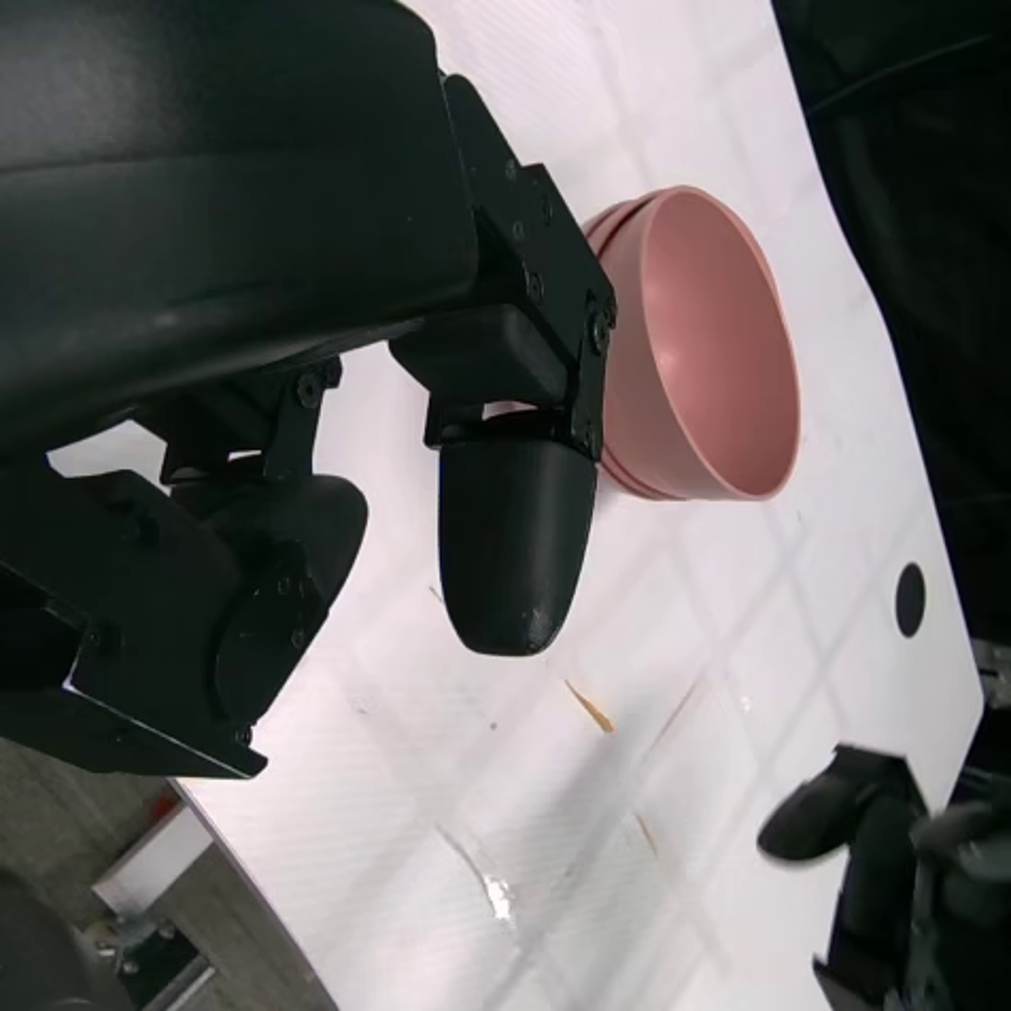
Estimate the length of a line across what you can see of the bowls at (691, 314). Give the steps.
Actual size ≈ 12.0 cm
Opposite edges: (683, 187), (705, 498)
Size in the image = √((705 - 683)² + (498 - 187)²) = 312 px
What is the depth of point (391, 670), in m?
0.32
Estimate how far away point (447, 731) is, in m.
0.34
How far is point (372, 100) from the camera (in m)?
0.08
